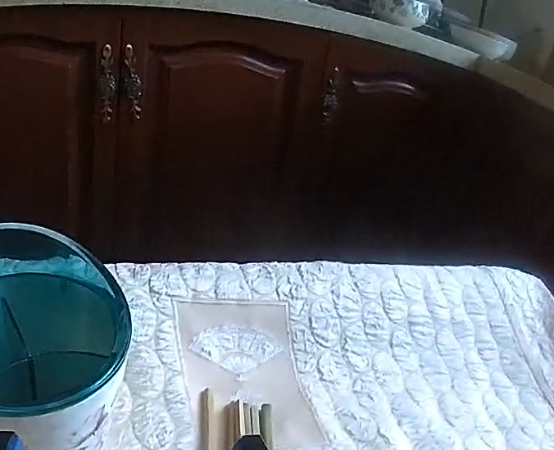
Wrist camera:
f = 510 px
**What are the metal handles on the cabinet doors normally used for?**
They are normally used for pulling the cabinet doors open and closed.

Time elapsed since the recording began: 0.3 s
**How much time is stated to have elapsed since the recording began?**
The stated elapsed time is 0.3 seconds.

**distance camera the surface at <142, 231>**
1051 mm

**Determine the distance from the surface at <142, 231> to the surface at <247, 237>.**
240 mm

**For the log: distance between the holder @ <23, 358> and the surface at <172, 251>?**
860 mm

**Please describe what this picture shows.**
The picture shows a white quilted cloth with a fan motif, a round container with a teal rim and several thin sticks in front of dark reddish-brown wooden cabinets.

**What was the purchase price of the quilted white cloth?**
The photo cannot show that.

